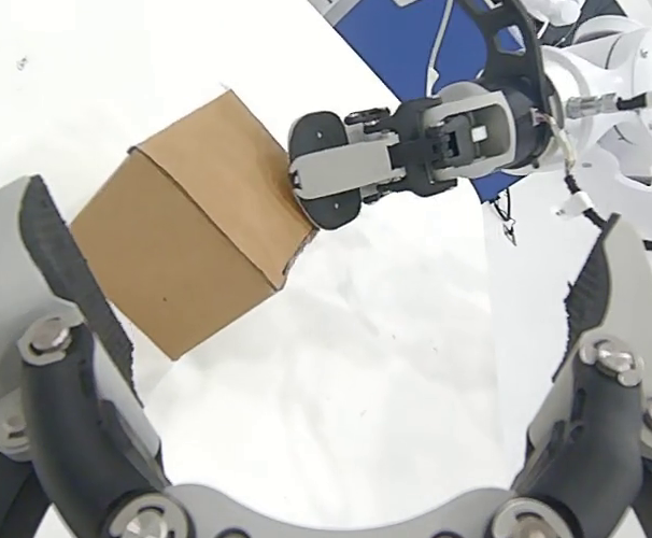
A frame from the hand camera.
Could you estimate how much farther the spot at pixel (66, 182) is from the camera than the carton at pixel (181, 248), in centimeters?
Close to 4.7 cm.

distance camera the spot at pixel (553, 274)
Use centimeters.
Roughly 343.5 cm.

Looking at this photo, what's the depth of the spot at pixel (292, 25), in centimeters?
Roughly 55.2 cm from the viewpoint.

